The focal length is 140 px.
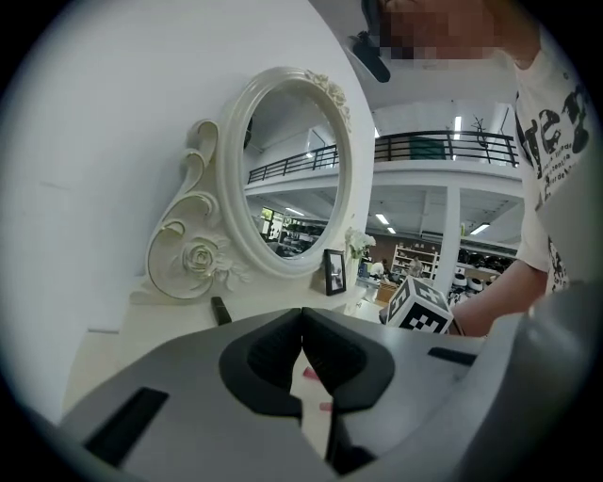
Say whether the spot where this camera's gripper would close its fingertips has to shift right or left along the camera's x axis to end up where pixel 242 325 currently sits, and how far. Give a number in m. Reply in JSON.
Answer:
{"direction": "left", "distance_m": 0.044}

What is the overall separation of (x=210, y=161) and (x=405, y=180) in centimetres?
322.8

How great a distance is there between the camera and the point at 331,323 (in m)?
0.081

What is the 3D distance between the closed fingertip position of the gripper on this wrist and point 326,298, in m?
0.350

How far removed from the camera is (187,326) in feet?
0.532

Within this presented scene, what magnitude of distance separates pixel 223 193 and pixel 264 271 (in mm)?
188

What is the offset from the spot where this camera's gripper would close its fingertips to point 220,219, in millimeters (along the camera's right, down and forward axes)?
(-153, -90, 124)

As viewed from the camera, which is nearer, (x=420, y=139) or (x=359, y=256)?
(x=359, y=256)

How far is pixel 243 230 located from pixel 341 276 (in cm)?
39.9

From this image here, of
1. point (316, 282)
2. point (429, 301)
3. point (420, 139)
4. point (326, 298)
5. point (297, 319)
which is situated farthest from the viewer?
point (420, 139)

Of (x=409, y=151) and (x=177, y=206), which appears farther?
(x=409, y=151)

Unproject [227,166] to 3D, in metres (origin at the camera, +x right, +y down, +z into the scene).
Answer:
(-0.129, -0.128, 0.215)

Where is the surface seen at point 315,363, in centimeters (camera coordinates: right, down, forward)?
(1.0, 9.2, 8.6)

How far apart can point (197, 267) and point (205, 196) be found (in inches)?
4.70

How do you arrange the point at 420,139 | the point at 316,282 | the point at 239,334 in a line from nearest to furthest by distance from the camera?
the point at 239,334 < the point at 316,282 < the point at 420,139

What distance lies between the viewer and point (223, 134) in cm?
19.5

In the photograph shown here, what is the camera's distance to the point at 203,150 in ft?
0.612

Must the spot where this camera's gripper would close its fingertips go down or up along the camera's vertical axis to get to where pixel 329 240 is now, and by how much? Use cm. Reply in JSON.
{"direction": "up", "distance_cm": 5.1}

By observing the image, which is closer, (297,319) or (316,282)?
(297,319)

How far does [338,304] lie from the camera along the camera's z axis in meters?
0.407

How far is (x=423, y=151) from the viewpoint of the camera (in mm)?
2229

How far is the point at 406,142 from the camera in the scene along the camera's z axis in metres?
2.454

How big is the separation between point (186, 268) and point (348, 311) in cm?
52.3

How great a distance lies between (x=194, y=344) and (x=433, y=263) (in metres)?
6.590

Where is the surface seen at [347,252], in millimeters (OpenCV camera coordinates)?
(217, 61, 661)

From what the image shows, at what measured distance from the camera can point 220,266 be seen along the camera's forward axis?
0.820 ft

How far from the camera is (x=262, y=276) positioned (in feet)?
1.082
